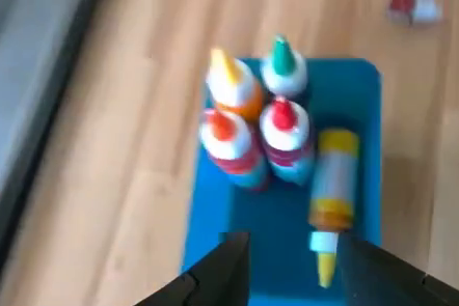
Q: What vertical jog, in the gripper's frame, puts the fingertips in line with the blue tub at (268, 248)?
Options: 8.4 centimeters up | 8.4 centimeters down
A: 8.4 centimeters down
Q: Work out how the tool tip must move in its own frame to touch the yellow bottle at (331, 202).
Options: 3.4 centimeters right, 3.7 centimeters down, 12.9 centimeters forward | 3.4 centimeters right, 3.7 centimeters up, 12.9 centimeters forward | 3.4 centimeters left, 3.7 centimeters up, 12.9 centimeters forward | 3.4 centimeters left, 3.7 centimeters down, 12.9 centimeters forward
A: 3.4 centimeters right, 3.7 centimeters down, 12.9 centimeters forward
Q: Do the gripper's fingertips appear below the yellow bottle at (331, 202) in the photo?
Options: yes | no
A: yes
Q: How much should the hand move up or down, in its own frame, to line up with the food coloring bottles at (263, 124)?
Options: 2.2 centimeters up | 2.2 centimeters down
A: 2.2 centimeters up
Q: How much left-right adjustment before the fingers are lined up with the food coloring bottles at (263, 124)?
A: 1.5 centimeters left
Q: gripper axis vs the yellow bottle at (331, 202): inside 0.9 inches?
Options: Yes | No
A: No
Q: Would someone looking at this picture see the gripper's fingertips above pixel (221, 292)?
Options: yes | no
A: yes
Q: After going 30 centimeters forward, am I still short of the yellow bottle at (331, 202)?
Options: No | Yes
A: No
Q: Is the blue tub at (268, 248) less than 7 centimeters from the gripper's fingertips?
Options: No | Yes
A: No
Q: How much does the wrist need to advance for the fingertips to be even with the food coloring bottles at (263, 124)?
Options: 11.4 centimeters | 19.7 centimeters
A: 11.4 centimeters
